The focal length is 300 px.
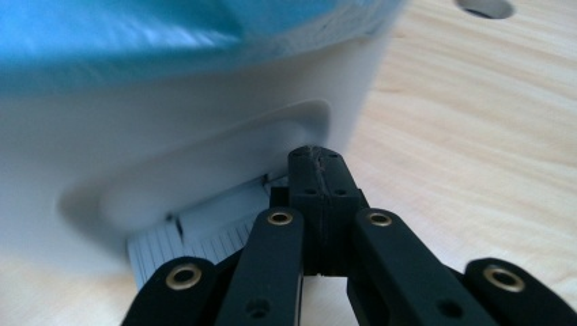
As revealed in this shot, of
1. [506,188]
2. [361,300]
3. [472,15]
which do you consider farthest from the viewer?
[472,15]

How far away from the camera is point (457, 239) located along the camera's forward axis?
0.134m

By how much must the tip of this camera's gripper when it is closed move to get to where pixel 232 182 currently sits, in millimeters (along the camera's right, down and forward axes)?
(-30, 1, 1)

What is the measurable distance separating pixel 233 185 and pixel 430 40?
197mm

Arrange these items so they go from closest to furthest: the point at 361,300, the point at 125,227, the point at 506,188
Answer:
the point at 361,300 → the point at 125,227 → the point at 506,188

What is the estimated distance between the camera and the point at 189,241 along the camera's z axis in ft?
0.314

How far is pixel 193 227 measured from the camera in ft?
0.327

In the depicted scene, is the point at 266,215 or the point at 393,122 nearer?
the point at 266,215

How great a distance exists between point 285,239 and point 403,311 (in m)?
0.027

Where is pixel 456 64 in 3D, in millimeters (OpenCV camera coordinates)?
(118, -69, 207)

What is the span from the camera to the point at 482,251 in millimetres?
131

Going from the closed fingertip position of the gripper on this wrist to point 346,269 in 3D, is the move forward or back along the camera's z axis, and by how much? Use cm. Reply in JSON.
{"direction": "back", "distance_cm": 3.1}

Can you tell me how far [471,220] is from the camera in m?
0.139

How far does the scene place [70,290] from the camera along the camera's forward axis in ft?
0.382

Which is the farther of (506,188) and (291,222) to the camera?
(506,188)

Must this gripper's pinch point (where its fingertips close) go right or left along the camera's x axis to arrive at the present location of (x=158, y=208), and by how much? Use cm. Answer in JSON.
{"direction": "left", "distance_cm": 5.1}

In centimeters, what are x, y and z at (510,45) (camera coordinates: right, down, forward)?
(16.9, -8.9, 22.2)

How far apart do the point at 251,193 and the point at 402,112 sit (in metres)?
0.113

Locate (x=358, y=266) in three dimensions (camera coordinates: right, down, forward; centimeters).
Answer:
(1.8, 2.7, 7.5)

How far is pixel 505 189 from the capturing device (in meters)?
0.149

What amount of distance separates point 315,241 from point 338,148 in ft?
0.275

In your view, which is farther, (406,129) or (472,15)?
(472,15)

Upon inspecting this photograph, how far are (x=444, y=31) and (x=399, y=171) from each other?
0.479 feet

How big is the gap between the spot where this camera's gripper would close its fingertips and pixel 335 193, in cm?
3.1

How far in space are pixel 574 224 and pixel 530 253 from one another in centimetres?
3.1

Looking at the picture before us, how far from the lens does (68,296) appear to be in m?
0.115

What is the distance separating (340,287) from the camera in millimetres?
121
